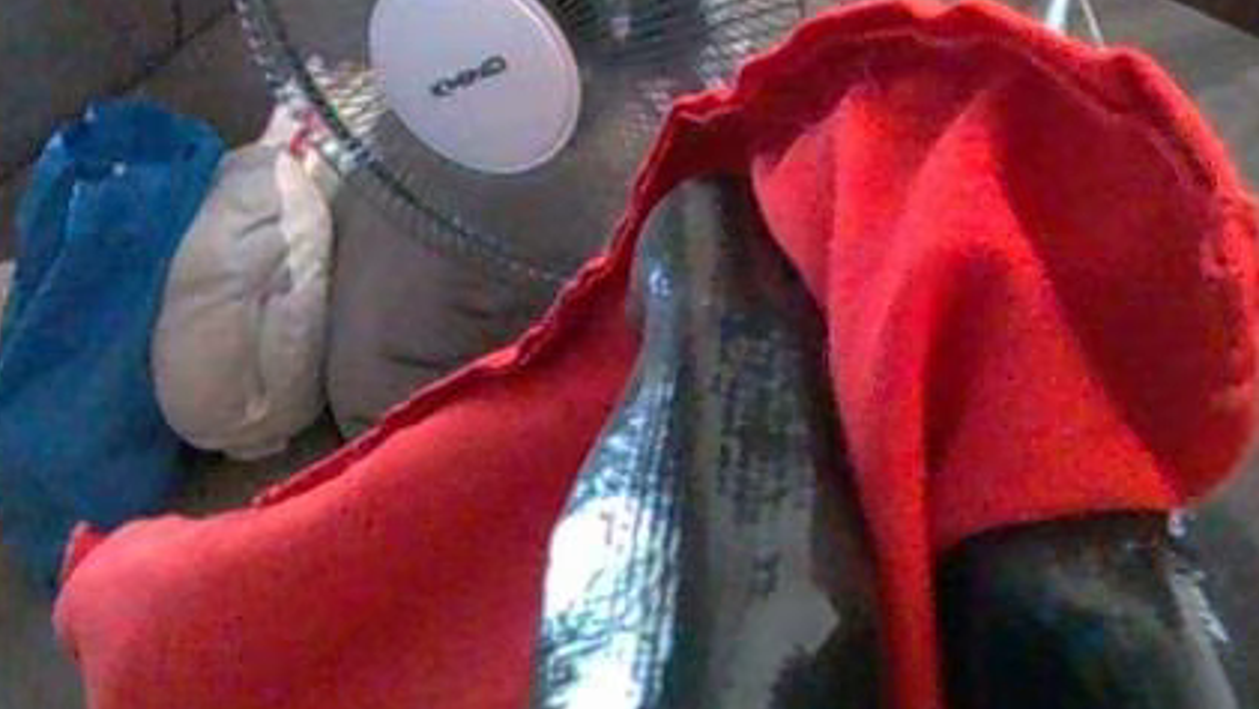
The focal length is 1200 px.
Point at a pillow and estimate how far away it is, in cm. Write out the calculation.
Location: (237, 339)
Opposite edges: (230, 456), (252, 148)
Size in pixels = √((252 - 230)² + (456 - 148)²) = 309 px
Physical size ≈ 27.5 cm
Distance = focal length · physical size / size in pixels = 1200 · 27.5 / 309 = 106.8 cm
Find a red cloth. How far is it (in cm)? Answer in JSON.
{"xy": [1015, 225], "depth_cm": 6.4}
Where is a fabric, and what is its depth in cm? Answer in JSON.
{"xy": [79, 444], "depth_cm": 98.6}
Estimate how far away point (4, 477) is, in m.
0.988
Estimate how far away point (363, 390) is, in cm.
93.9
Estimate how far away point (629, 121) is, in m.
0.572
